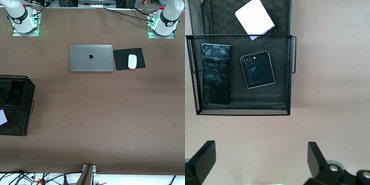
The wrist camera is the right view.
1. Say how the jaws should travel, in their own frame, to arrive at the slab phone seen at (216,74). Give it in centimetres.
Left: 13.1 centimeters, up: 6.8 centimeters and forward: 24.2 centimeters
2. What's the lateral misalignment of the pale phone seen at (255,15) relative to the jaws (centimetres)?
Left: 4.2 centimeters
3. Along the approach direction, how far is the black flip phone seen at (257,69) past the fingertips (centimetres)?
Roughly 23.6 centimeters
